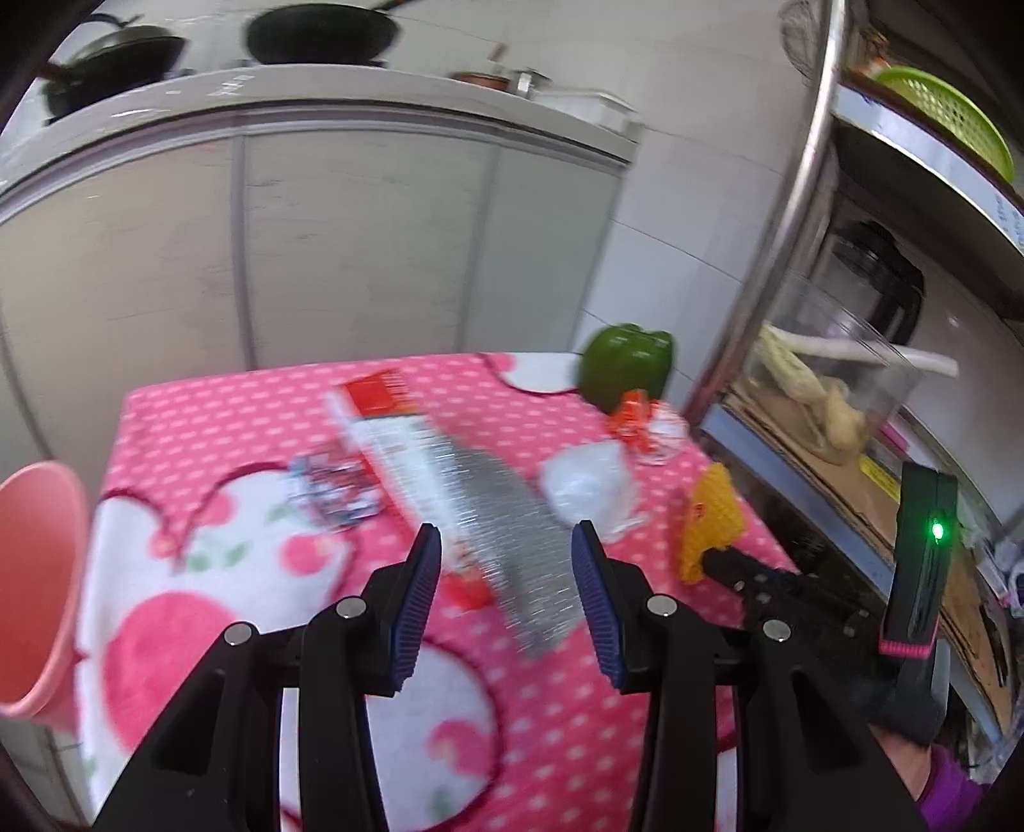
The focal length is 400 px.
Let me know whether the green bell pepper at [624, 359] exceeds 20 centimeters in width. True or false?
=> False
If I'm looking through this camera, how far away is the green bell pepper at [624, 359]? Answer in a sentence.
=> From the lens, the green bell pepper at [624, 359] is about 32.0 centimeters away.
